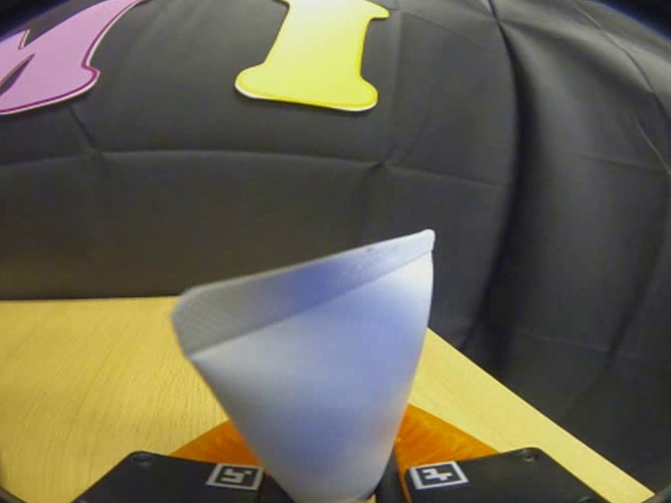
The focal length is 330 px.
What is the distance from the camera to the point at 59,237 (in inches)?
11.28

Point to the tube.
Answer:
(314, 382)

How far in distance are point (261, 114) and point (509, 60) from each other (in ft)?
1.555

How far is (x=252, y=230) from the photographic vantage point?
387mm

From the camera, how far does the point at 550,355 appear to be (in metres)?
0.485

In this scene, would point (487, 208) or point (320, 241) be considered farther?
point (487, 208)

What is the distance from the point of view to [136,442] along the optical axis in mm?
149

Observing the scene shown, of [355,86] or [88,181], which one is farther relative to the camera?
[355,86]

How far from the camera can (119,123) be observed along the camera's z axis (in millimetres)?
267

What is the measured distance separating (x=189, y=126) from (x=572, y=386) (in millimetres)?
779

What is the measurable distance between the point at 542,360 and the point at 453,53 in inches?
24.88

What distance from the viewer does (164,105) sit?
28.1 centimetres

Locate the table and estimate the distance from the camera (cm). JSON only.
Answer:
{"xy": [67, 382], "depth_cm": 18.6}

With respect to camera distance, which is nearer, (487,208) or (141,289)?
(141,289)

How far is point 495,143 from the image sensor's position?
0.472 meters

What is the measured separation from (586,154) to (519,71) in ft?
0.687

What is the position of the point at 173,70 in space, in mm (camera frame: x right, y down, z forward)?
(-174, -230, 266)

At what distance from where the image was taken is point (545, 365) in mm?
492

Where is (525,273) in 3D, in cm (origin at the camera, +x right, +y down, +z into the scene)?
(34.6, 3.7, 51.2)
